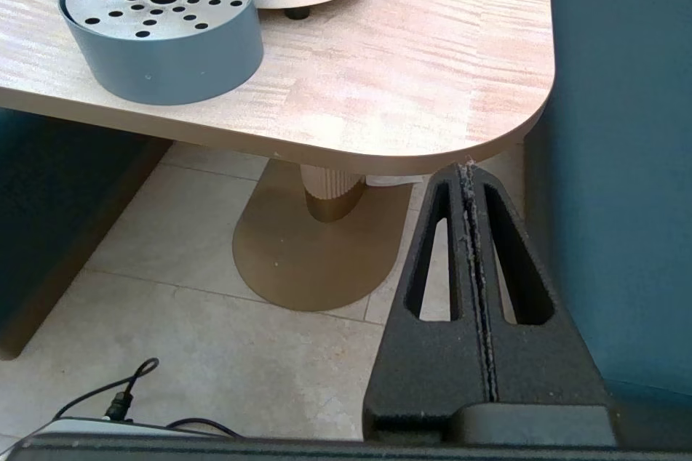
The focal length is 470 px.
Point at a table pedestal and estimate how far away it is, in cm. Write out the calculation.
Position in the image: (312, 263)
Endpoints: (237, 225), (396, 255)
Apparent size = √((396 − 237)² + (255 − 225)²) = 162 px
Physical size ≈ 39.5 cm
Distance from the camera = focal length × physical size ÷ apparent size = 470 × 39.5 ÷ 162 = 114.6 cm
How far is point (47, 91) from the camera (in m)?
0.318
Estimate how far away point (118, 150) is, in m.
1.038
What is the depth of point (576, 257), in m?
0.641
